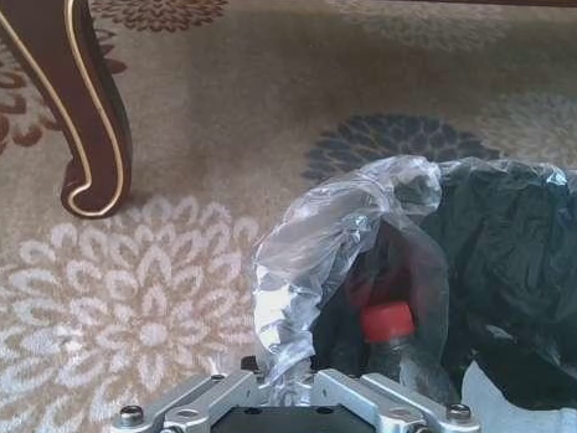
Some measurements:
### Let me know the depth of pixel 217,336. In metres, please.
About 0.557 m

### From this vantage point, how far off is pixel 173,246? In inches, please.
About 25.2 in

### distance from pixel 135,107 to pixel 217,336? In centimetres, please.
About 47.0 cm

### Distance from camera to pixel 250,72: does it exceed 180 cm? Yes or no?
No

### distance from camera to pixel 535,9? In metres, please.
About 1.357 m

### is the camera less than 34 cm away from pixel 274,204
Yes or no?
No

